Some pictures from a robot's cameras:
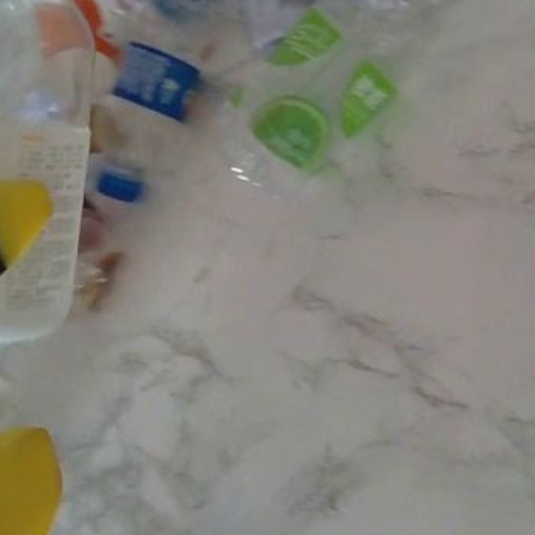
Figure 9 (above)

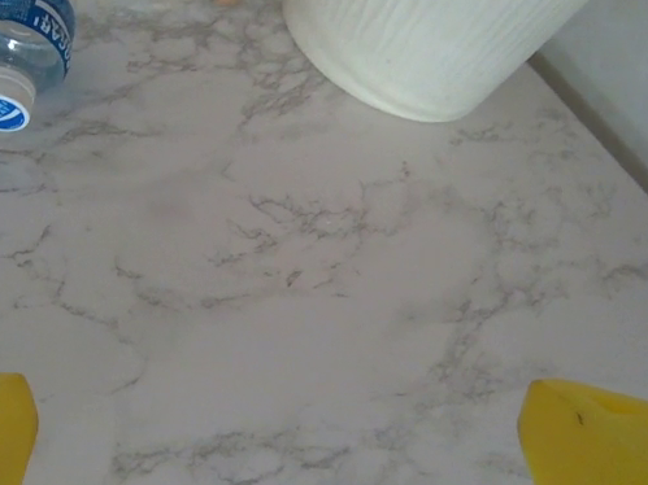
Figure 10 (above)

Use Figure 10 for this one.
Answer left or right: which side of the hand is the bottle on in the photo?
left
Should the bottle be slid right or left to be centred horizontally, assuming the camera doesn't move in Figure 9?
right
